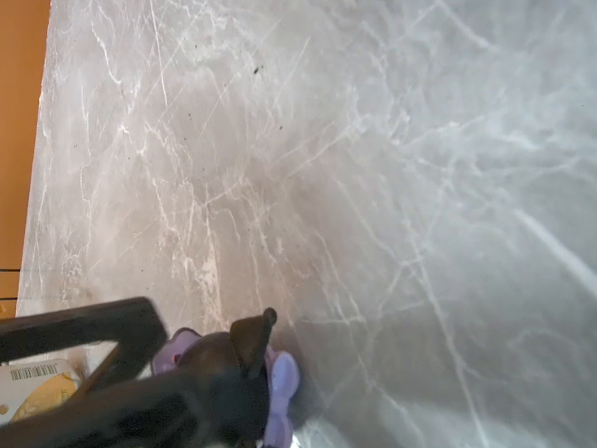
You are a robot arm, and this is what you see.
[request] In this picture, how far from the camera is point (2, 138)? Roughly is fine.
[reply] Approximately 39 centimeters
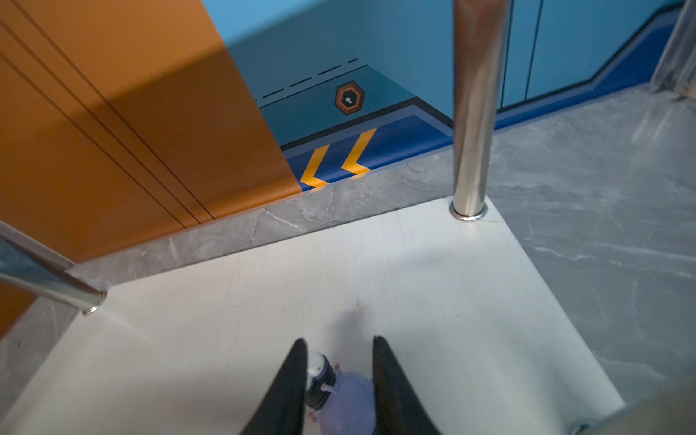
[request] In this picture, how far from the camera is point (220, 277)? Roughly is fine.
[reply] Approximately 27 centimeters
